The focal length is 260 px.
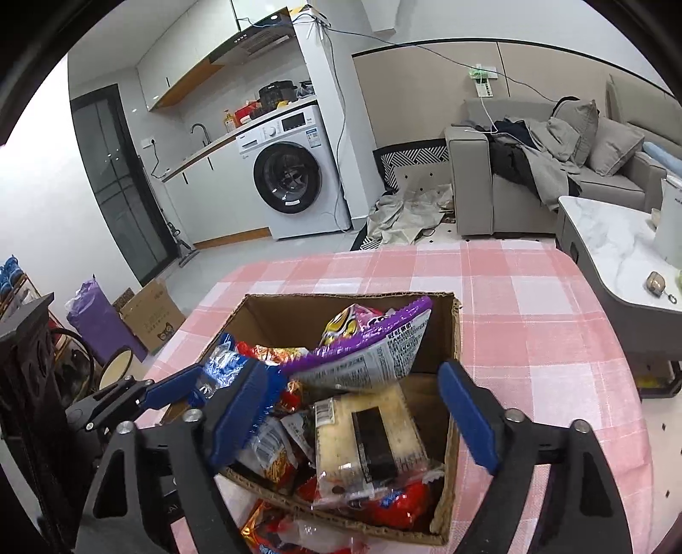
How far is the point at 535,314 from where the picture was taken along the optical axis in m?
0.257

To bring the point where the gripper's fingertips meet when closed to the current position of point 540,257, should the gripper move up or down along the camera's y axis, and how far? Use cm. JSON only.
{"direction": "up", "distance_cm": 9.4}

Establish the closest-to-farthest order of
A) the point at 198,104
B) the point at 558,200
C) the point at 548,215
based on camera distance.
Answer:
the point at 558,200 → the point at 548,215 → the point at 198,104

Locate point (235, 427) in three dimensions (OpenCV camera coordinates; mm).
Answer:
(-39, 44, 72)

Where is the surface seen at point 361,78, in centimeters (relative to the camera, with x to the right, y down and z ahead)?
(6.2, -161.4, 146.1)

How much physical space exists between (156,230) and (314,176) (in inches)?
74.35

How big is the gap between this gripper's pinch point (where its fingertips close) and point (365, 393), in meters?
0.037

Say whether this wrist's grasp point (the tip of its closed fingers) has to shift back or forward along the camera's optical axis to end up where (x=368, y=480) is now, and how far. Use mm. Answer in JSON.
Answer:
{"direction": "back", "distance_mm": 25}

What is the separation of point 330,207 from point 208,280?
1092 millimetres

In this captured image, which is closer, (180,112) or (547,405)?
(547,405)

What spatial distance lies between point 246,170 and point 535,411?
6.351 ft

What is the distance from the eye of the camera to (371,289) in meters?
0.372

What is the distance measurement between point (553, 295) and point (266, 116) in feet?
5.792

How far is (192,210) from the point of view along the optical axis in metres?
2.155

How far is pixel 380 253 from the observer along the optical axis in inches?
17.59

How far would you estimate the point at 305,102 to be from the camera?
1.222 meters

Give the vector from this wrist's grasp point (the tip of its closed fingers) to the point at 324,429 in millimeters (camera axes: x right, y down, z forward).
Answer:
(-17, 41, 6)

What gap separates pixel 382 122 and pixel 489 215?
114.9 centimetres

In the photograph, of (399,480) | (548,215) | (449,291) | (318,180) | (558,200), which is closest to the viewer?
(399,480)

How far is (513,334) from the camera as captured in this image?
247 millimetres

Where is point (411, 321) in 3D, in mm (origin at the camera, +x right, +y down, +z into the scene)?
(32, 14, 140)

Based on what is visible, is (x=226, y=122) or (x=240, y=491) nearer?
(x=240, y=491)

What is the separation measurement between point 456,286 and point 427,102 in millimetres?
1814

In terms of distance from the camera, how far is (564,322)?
232 mm

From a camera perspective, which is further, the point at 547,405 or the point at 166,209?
the point at 166,209

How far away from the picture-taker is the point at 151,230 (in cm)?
202.5

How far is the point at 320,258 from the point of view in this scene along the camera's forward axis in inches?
19.15
